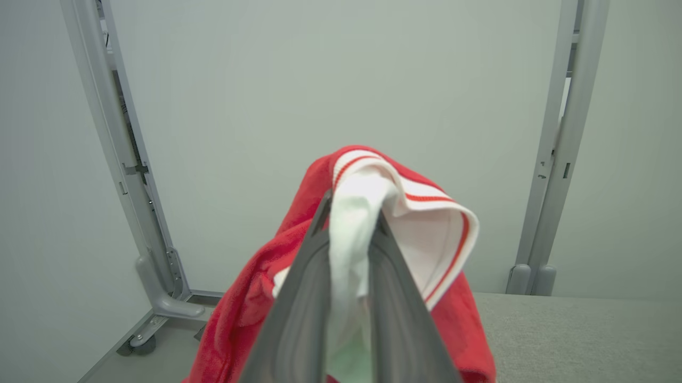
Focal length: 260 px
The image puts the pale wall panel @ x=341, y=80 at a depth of 54.7 cm.
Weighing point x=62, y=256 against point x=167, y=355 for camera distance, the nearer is point x=62, y=256.
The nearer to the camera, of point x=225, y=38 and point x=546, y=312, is point x=546, y=312.
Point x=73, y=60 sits 52.4 cm from the camera.
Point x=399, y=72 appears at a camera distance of 52.6 cm.
